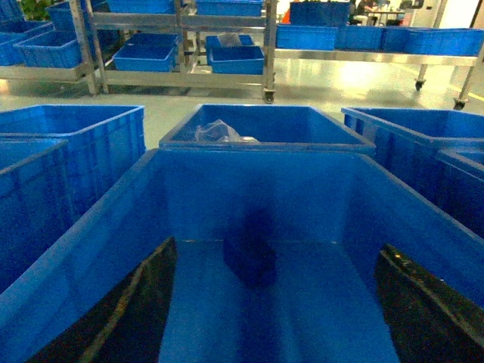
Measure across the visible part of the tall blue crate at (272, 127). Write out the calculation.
Real size ~ 34.5 cm
Endpoints: (177, 124), (351, 131)
Size in pixels = sqrt((351 - 177)**2 + (131 - 124)**2) = 174 px
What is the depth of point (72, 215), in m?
0.503
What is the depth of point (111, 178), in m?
0.685
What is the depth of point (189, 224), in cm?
49.5
